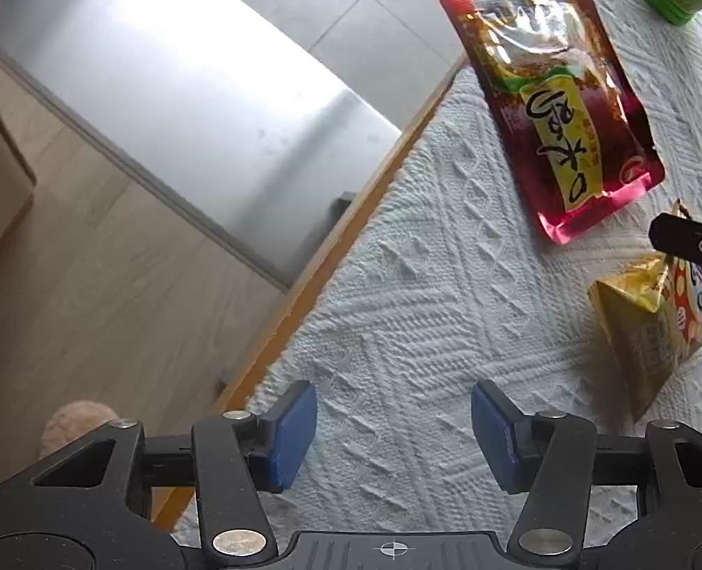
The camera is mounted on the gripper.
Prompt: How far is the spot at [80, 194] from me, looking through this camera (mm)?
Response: About 609 mm

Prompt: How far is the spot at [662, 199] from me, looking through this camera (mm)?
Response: About 258 mm

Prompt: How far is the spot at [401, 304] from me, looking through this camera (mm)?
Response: About 185 mm

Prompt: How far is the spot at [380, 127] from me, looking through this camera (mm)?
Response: About 796 mm

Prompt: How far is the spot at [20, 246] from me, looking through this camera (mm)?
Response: About 572 mm

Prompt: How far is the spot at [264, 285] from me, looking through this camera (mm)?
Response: About 703 mm

